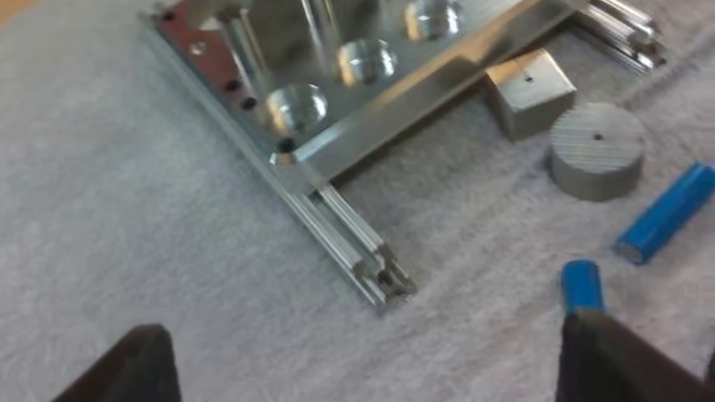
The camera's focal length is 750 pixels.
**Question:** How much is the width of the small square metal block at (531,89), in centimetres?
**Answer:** about 4.8 centimeters

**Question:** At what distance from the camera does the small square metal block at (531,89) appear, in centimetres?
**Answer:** about 45.4 centimeters

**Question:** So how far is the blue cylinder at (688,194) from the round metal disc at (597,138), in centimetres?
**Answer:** about 5.4 centimeters

